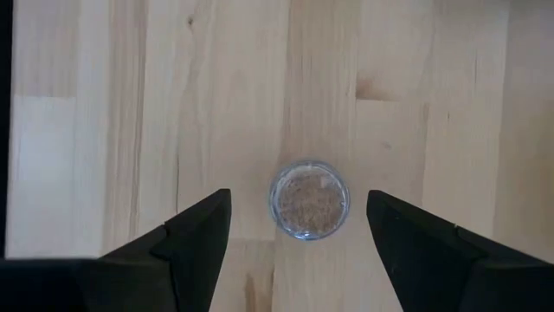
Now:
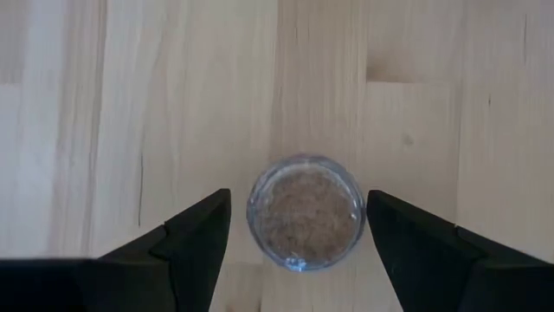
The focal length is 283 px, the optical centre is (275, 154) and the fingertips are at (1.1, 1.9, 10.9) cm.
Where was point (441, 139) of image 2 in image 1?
[411, 146]
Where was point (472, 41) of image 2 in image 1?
[436, 68]
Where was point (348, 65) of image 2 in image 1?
[341, 86]
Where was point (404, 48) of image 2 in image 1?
[385, 73]
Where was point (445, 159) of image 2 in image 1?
[414, 161]
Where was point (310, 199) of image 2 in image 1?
[314, 191]
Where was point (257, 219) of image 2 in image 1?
[278, 204]
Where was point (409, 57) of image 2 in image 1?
[389, 80]
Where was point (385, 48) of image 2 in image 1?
[370, 73]
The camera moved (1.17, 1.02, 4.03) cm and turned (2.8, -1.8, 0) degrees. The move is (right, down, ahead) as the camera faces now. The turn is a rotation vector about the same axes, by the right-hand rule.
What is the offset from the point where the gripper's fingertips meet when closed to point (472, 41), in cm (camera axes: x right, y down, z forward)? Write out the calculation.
In image 1: (436, 68)
Lens distortion: small
With the camera's turn undone = (436, 68) rotated by (-2.8, 1.8, 0) degrees = (446, 81)
Disparity in y = 81 − 41 = 40 px
Pixels from centre = 81 − 154 = -73 px
Depth = (focal length × move down − pixels from centre × move ahead) / disparity = (283 × 1.02 − (-73) × 4.03) / 40 = (288.66 − (-294.19)) / 40 = 582.85 / 40 = 14.6 cm
Right of the camera ≈ 10.3 cm
Down from the camera ≈ -5.9 cm
From the fingertips = (right, down, depth) − fingertips = (10.3, -5.9, 14.6) − (1.1, 1.9, 10.9) = (9.2, -7.8, 3.7) cm
Between the fingers? no
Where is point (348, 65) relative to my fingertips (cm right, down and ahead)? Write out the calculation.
In image 1: (341, 86)
Lens distortion: small
With the camera's turn undone = (341, 86) rotated by (-2.8, 1.8, 0) degrees = (350, 100)
Disparity in y = 100 − 65 = 35 px
Pixels from centre = 100 − 154 = -54 px
Depth = (focal length × move down − pixels from centre × move ahead) / disparity = (283 × 1.02 − (-54) × 4.03) / 35 = (288.66 − (-217.62)) / 35 = 506.28 / 35 = 14.5 cm
Right of the camera = (x − centre x) × depth / focal length = (348 − 275) × 14.5 / 283 = 3.7 cm
Down from the camera = (y − centre y) × depth / focal length = (65 − 154) × 14.5 / 283 = -4.6 cm
From the fingertips = (right, down, depth) − fingertips = (3.7, -4.6, 14.5) − (1.1, 1.9, 10.9) = (2.6, -6.5, 3.6) cm
Between the fingers? no
